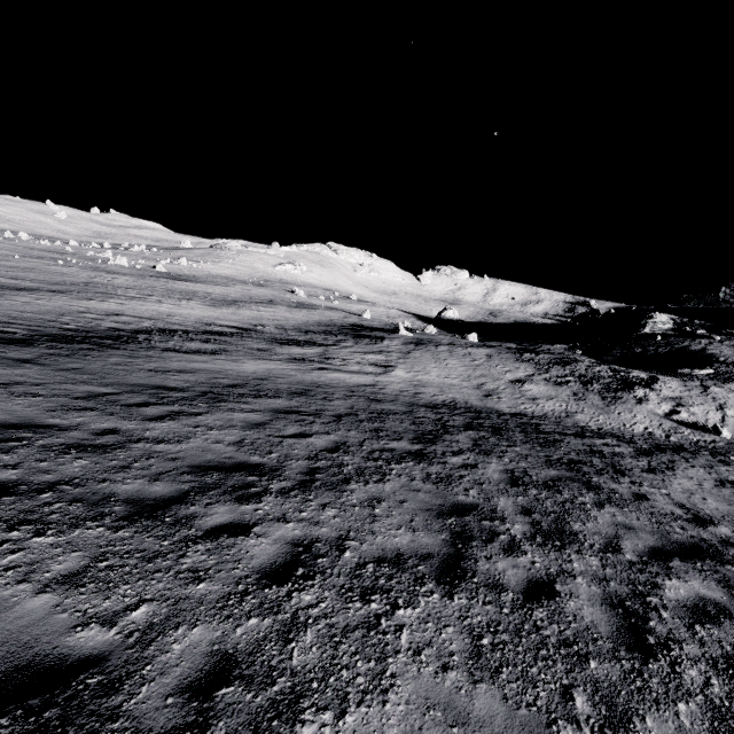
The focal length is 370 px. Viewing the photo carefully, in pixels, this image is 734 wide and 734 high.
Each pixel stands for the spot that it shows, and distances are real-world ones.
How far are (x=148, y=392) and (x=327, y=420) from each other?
5027 mm

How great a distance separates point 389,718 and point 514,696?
1.21 meters

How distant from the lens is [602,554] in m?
5.88

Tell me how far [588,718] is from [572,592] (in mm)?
1823

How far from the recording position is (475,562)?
16.9 feet

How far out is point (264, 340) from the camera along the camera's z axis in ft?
79.9

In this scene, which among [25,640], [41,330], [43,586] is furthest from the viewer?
[41,330]

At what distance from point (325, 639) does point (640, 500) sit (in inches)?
331

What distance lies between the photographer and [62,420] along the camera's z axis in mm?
7422

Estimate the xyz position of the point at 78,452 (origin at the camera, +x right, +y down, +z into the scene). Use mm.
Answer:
(-4900, 1451, 6234)

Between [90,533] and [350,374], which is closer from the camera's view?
[90,533]

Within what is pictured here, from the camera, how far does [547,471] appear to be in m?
9.33

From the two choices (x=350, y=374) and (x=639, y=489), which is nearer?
(x=639, y=489)

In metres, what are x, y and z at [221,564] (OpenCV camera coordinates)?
(-1.67, 2.28, 4.22)

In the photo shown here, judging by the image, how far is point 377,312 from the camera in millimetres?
73375

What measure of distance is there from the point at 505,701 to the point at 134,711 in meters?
2.98

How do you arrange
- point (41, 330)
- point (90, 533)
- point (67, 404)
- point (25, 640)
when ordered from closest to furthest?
point (25, 640), point (90, 533), point (67, 404), point (41, 330)

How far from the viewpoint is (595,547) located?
6.06 m

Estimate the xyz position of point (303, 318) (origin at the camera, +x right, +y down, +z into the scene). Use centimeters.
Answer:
(-712, -545, 4106)

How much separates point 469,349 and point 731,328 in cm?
3743

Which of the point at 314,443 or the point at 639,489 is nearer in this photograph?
the point at 314,443

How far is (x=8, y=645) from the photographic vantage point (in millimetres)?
2936

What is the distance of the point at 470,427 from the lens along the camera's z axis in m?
12.7
